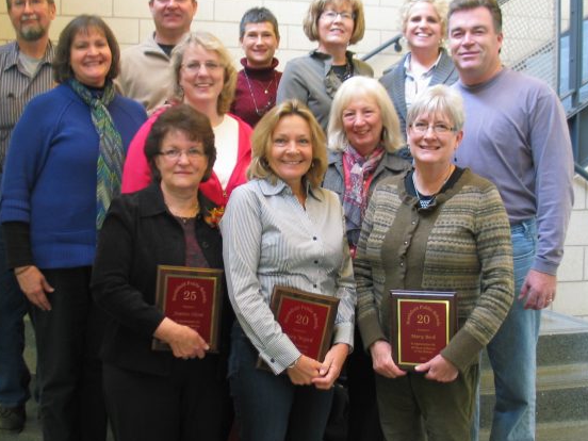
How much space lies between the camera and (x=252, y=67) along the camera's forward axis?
3.09 m

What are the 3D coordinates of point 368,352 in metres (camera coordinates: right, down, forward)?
(0.23, 0.41, 2.27)

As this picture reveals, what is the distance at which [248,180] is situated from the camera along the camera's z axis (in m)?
2.22

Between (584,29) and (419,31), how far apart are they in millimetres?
1890

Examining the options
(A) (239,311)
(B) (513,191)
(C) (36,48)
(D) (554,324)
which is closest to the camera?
(A) (239,311)

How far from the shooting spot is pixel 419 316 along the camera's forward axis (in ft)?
6.72

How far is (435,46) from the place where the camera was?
283cm

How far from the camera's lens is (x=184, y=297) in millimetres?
2010

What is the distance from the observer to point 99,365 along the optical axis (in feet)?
7.92

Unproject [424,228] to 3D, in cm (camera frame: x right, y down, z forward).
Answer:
(37, 2, 211)

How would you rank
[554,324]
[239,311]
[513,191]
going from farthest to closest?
1. [554,324]
2. [513,191]
3. [239,311]

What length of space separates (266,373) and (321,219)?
1.54ft

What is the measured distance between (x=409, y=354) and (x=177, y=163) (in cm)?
84

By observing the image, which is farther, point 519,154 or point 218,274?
point 519,154

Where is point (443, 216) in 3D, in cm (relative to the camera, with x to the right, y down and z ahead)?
(43, -1, 209)

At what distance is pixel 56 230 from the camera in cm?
232

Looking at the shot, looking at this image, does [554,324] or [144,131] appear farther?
[554,324]

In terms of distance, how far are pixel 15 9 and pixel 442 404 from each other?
83.7 inches

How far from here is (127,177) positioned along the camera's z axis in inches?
87.1

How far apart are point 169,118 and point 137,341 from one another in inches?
24.8

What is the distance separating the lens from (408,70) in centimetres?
290

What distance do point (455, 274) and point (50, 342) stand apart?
1.29 m

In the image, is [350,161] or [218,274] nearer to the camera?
[218,274]
